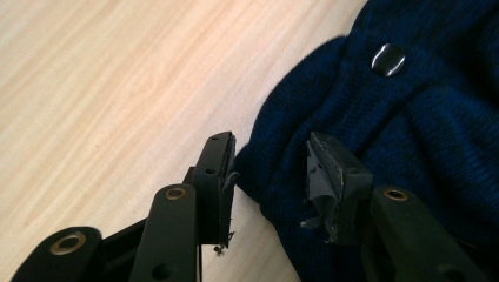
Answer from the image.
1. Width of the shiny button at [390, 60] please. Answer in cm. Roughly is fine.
1 cm
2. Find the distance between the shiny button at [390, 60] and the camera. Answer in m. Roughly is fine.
0.10 m
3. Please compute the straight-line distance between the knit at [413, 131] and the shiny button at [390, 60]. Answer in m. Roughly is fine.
0.03 m
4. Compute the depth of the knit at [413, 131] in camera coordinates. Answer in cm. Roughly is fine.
9 cm
